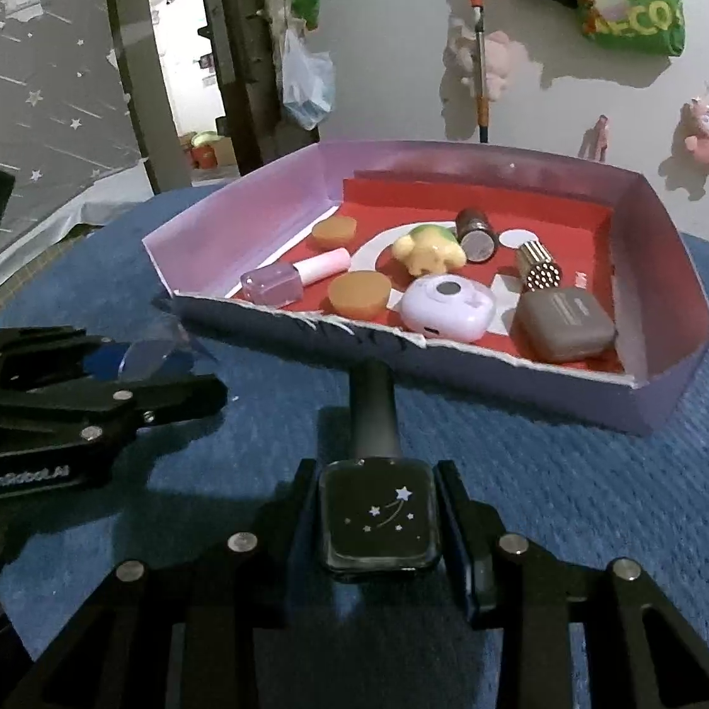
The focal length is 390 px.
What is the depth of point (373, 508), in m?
0.10
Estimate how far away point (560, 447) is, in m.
0.16
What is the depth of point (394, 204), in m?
0.35
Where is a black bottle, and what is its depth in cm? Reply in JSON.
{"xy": [375, 503], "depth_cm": 10.3}
